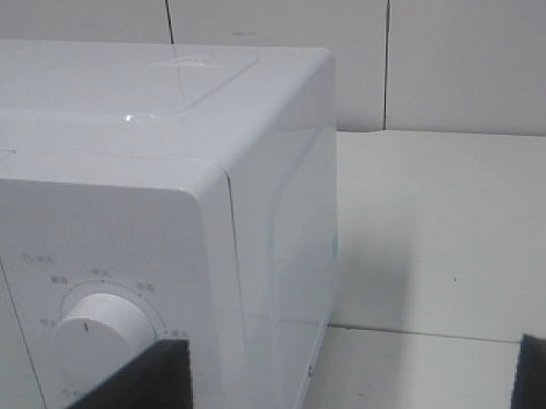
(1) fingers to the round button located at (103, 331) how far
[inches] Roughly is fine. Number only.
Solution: 6
